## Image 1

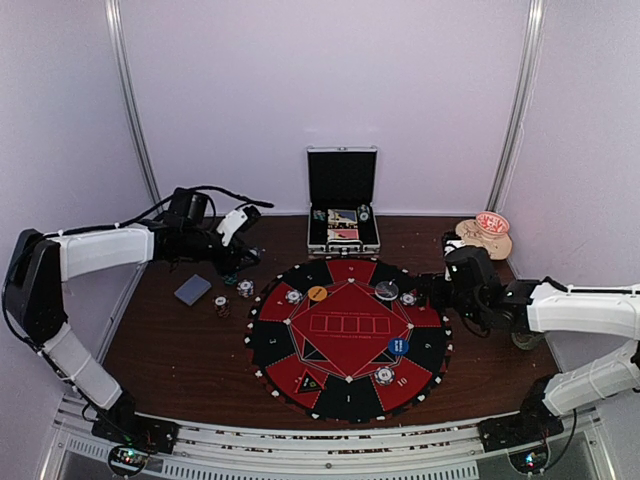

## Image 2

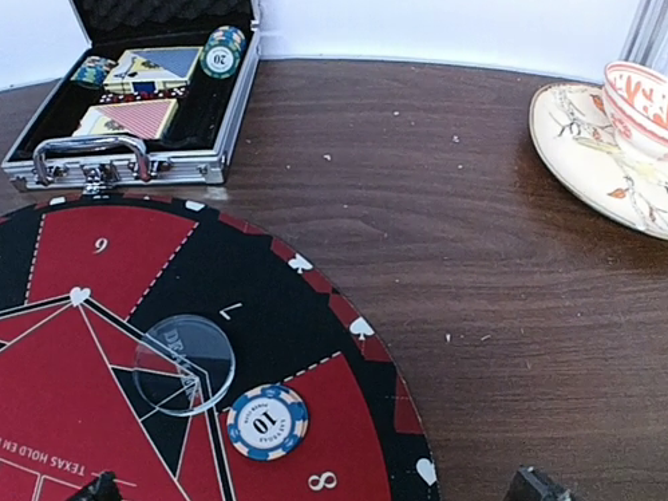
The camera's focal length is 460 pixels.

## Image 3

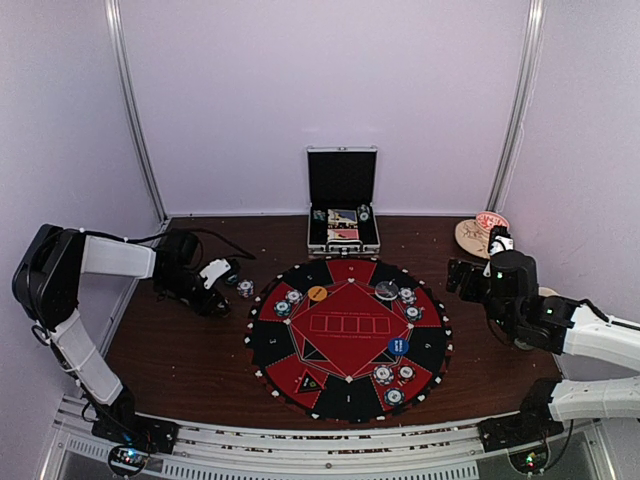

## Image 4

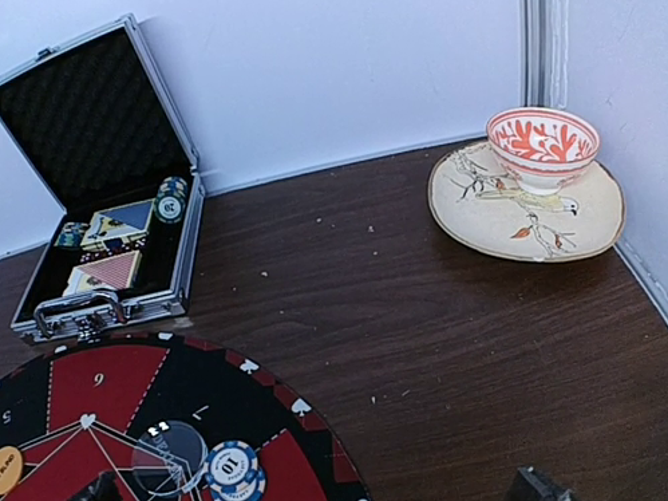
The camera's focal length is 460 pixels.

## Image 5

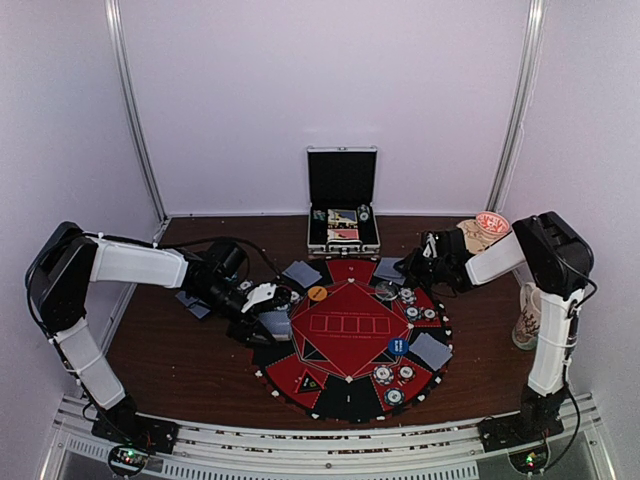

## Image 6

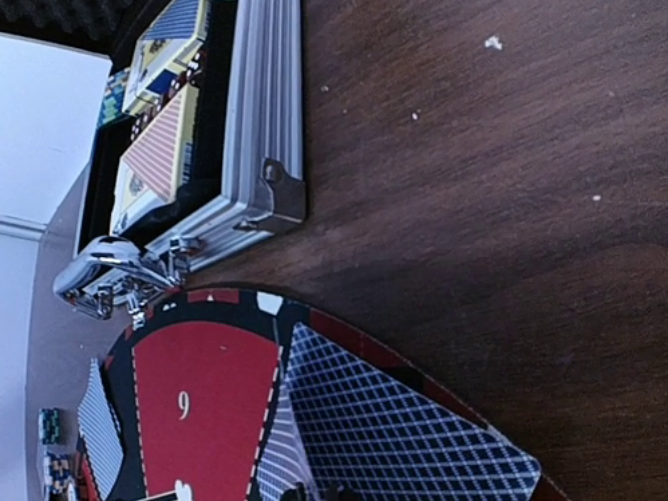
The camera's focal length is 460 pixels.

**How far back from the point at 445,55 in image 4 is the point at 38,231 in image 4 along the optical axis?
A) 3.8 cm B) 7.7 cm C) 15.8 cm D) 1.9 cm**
B

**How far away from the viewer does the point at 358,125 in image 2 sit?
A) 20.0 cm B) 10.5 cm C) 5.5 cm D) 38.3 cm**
D

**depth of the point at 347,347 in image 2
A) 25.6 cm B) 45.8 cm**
A

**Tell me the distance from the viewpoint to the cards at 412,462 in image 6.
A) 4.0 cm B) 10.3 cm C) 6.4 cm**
B

